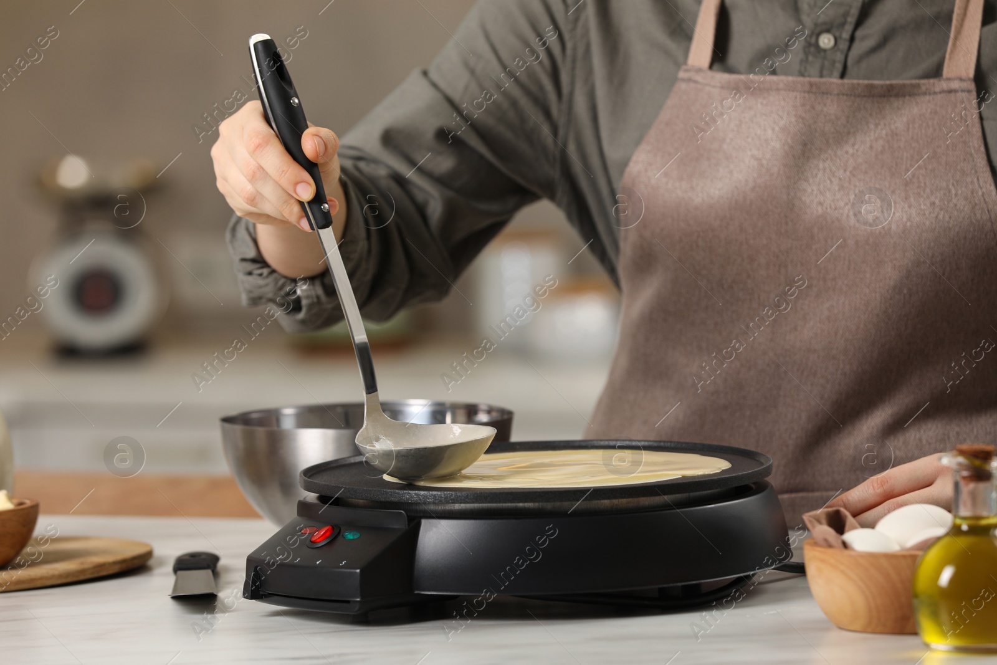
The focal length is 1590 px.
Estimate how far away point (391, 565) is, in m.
0.944
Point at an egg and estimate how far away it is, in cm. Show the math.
Position in the image: (913, 521)
Edge pixels: (875, 530), (951, 513)
Size in pixels = sqrt((951 - 875)^2 + (530 - 513)^2) = 78 px
Real size: about 4.7 cm
Depth = focal length * real size / size in pixels = 1590 * 4.7 / 78 = 95.8 cm
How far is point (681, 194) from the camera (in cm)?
141.9
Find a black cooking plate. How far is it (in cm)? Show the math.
Position in the image: (396, 492)
Edge pixels: (304, 488), (771, 468)
Size in pixels = sqrt((771 - 304)^2 + (488 - 468)^2) = 467 px
Real size: about 29.0 cm
Depth = focal length * real size / size in pixels = 1590 * 29.0 / 467 = 98.7 cm
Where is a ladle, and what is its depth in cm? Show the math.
Position in the image: (378, 429)
Edge pixels: (252, 37), (429, 477)
Size in pixels = sqrt((429 - 252)^2 + (477 - 37)^2) = 474 px
Real size: about 32.8 cm
Depth = focal length * real size / size in pixels = 1590 * 32.8 / 474 = 110.0 cm
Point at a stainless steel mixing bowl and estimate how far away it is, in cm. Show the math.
Position in the image: (321, 440)
Edge pixels: (229, 464), (508, 410)
Size in pixels = sqrt((508 - 229)^2 + (464 - 410)^2) = 284 px
Real size: about 21.2 cm
Depth = focal length * real size / size in pixels = 1590 * 21.2 / 284 = 118.7 cm
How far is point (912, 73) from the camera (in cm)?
139.5
